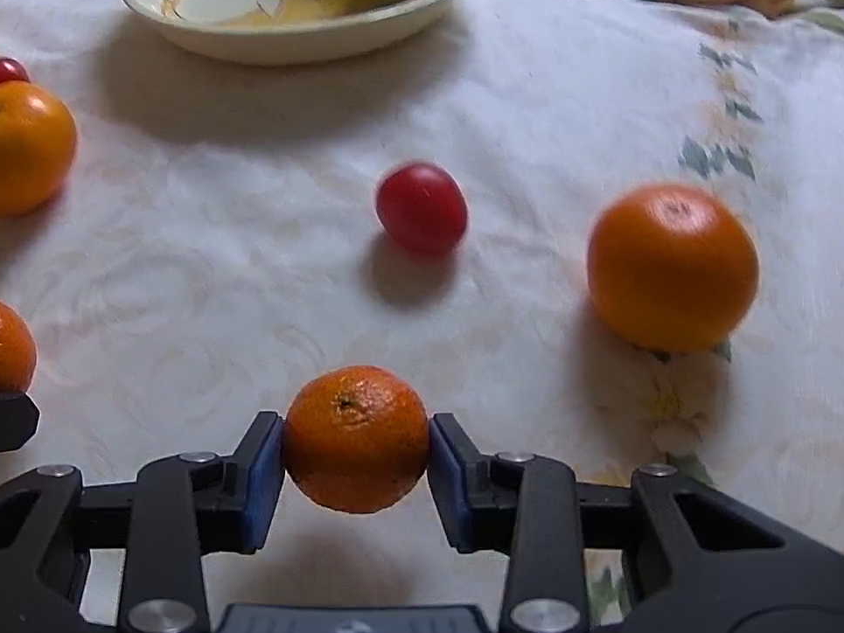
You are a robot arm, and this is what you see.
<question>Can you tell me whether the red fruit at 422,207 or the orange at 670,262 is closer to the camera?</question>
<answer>orange</answer>
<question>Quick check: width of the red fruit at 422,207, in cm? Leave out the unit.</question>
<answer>2.9</answer>
